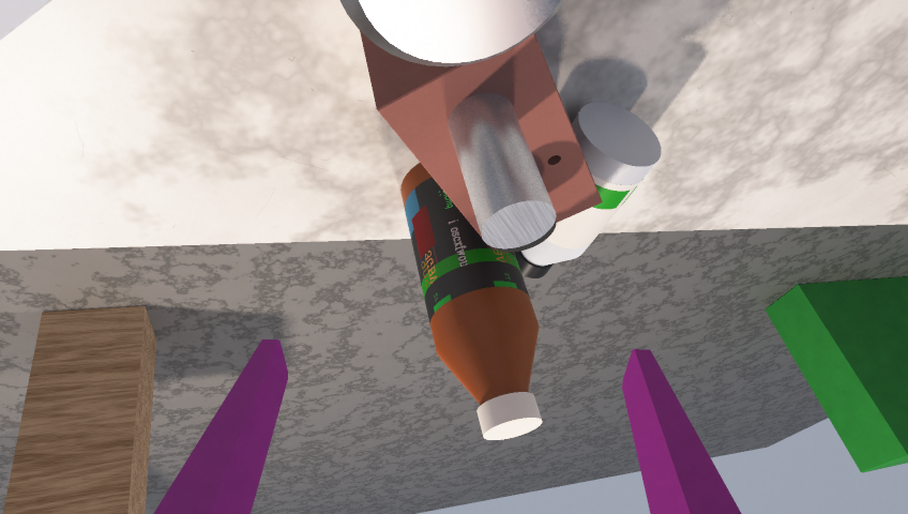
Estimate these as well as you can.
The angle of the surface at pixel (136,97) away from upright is 90 deg.
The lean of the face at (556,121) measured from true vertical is 90 deg.
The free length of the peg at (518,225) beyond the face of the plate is 53 millimetres.
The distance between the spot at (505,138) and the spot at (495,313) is 111 millimetres.
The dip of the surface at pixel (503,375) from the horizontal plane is 64 deg.
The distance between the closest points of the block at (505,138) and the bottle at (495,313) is 5 millimetres.
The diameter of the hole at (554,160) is 6 millimetres.
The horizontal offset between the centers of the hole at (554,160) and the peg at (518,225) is 46 millimetres.
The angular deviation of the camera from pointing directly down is 57 deg.
